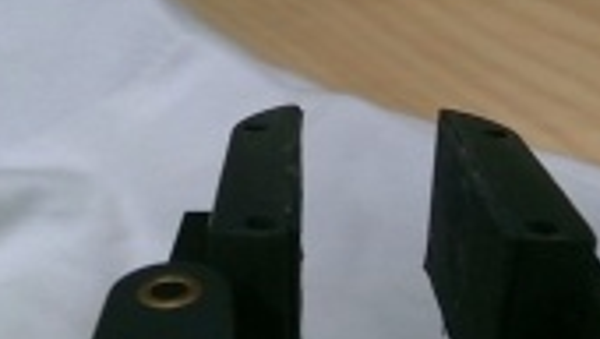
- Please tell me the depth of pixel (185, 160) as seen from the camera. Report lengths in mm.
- About 179 mm.
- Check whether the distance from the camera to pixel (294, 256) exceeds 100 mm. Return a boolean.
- false
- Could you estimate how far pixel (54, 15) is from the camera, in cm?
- Pixel (54, 15) sits about 20.1 cm away.
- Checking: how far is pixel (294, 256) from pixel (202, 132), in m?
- About 0.111 m apart.
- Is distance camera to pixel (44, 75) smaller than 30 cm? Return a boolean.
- true
